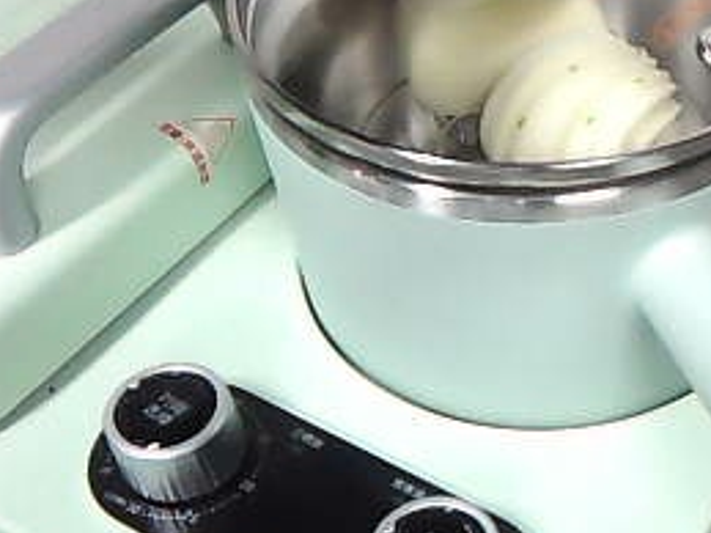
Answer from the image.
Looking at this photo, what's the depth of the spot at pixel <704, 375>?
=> The depth is 27.4cm.
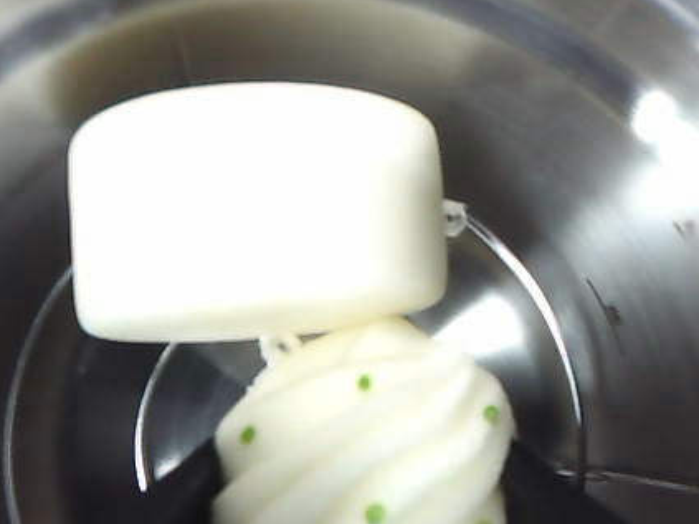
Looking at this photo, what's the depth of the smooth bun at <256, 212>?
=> The depth is 10.3cm.
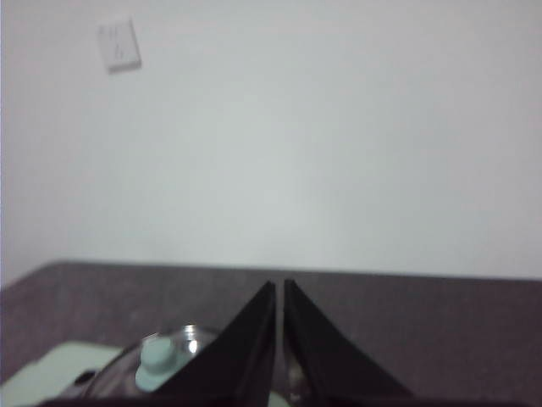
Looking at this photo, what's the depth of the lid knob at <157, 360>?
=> The depth is 33.6cm.
